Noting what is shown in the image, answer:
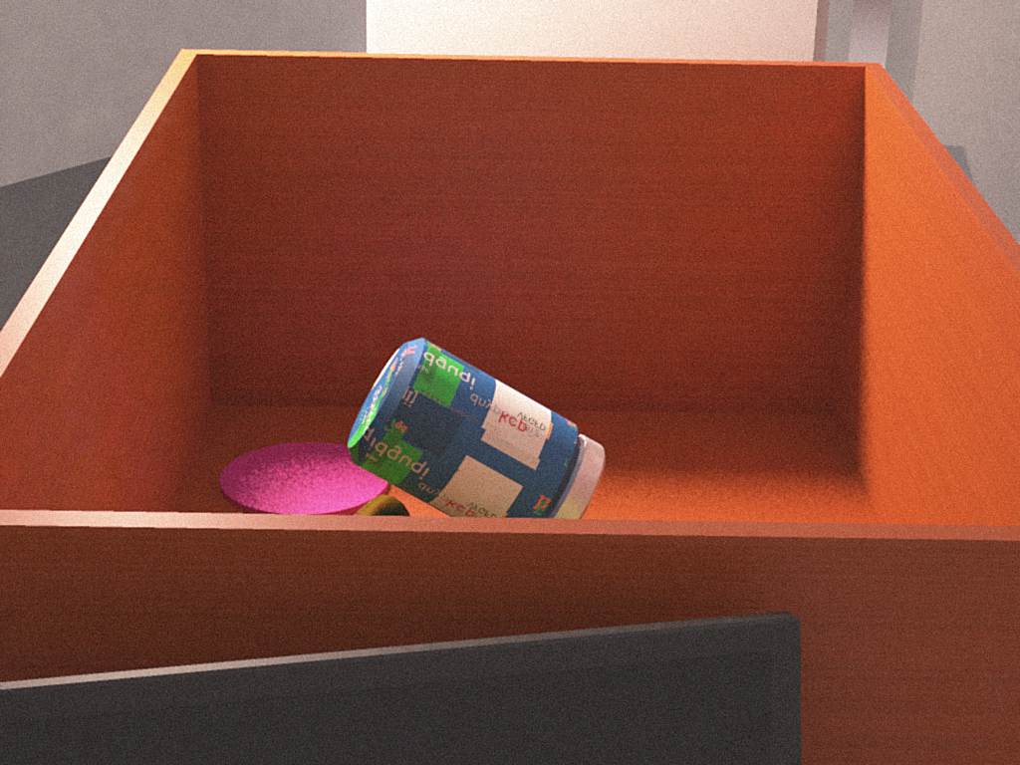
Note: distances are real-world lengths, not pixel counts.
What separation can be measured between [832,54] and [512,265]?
0.298 m

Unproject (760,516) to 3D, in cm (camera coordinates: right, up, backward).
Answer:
(13.7, -7.3, -107.4)

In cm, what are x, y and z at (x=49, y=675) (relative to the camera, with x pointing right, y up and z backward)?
(-13.8, -8.8, -59.1)

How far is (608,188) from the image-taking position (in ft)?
3.767

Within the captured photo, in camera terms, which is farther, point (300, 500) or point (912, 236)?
point (300, 500)

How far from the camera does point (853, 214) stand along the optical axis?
45.37 inches

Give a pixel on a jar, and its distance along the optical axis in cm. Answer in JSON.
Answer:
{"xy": [471, 441], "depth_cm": 97.2}

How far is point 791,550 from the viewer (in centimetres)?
57.6

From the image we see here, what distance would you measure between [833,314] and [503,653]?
2.248 feet

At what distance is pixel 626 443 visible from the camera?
115.9cm

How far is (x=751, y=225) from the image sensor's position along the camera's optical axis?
1.157 metres

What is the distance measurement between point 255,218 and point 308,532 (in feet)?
1.982

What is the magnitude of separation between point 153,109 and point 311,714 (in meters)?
0.546

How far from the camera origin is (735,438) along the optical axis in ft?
3.836

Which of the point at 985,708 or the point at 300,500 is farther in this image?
the point at 300,500

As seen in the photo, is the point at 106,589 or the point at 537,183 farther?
the point at 537,183

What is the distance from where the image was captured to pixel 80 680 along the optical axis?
51.2 cm

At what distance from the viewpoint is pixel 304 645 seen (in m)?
0.588
